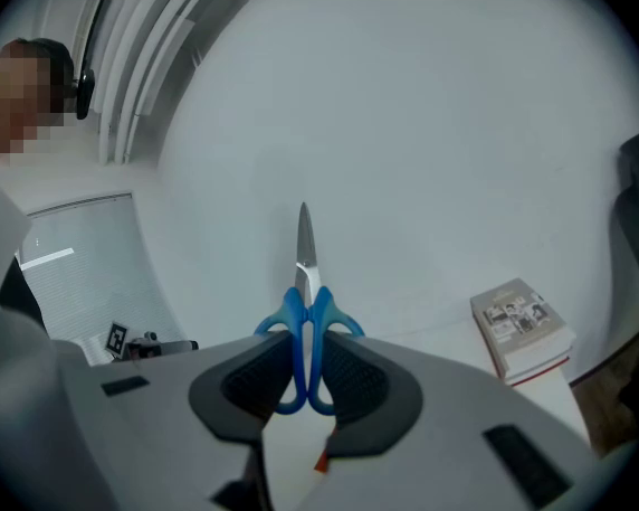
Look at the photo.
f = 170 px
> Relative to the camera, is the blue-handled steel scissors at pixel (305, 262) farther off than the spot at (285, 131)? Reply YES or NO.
NO
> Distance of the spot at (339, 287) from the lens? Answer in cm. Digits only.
59.4
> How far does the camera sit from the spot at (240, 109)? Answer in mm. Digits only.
545
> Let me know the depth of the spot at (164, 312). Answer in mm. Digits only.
885
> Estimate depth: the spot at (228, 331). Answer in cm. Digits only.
86.2
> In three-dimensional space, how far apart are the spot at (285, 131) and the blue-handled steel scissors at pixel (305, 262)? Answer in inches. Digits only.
23.0
